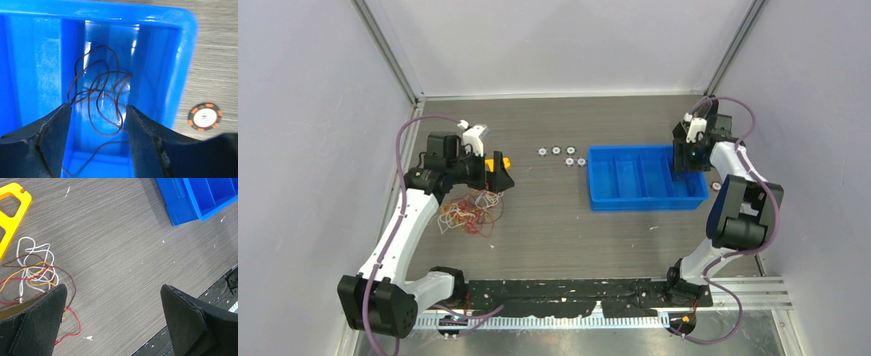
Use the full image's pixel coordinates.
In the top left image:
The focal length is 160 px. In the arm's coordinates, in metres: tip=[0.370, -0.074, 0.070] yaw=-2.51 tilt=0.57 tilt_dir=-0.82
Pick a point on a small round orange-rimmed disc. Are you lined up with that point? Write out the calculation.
Small round orange-rimmed disc: pixel (204, 116)
Spot straight below the gripper: (101, 89)
Error right in the picture ≈ 0.132 m
Error up in the picture ≈ -0.035 m
Picture right, in the arm's axes = (cos(yaw), sin(yaw)) = (cos(-2.51), sin(-2.51)) = (-0.807, -0.590)
Picture up, in the arm's axes = (-sin(yaw), cos(yaw)) = (0.590, -0.807)
Move = error right × picture right + error up × picture up = 0.132 × (-0.807, -0.590) + (-0.035) × (0.590, -0.807) = (-0.127, -0.050) m
New position = tip + move = (0.370, -0.074) + (-0.127, -0.050) = (0.243, -0.124) m
Length of the move = √((-0.127)² + (-0.050)²) = 0.136 m
Lined up (within 0.02 m)? 0.136 ≥ 0.02, so no
